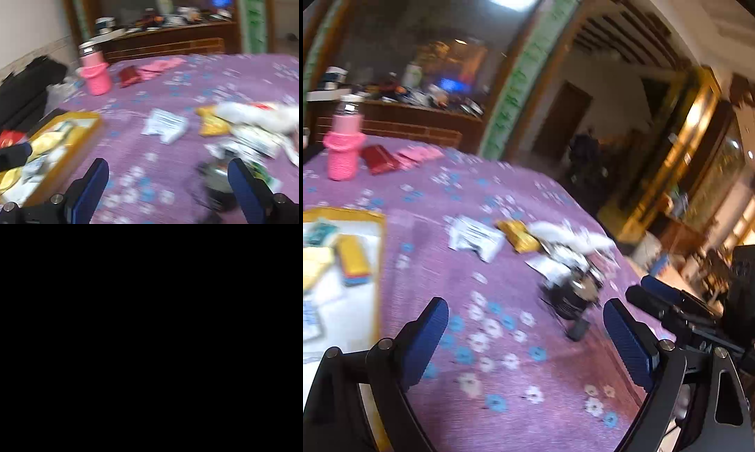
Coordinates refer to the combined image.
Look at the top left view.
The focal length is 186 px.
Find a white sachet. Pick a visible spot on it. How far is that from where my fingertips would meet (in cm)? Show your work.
Where the fingertips would meet: pixel (170, 161), depth ≈ 12.9 cm
White sachet: pixel (166, 124), depth ≈ 36.1 cm
Forward = object depth − fingertip depth = 36.1 − 12.9 = 23.2 cm
Right of the fingertips ≈ -0.5 cm
Down from the fingertips ≈ -0.8 cm
Straight-line distance = √(forward² + right² + down²) = √(23.2² + (-0.5)² + (-0.8)²) = 23.2 cm
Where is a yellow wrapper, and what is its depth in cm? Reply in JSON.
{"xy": [211, 124], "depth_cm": 33.5}
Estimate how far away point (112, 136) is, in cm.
38.2
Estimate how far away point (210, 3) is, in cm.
117.5
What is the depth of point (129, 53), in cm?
142.7
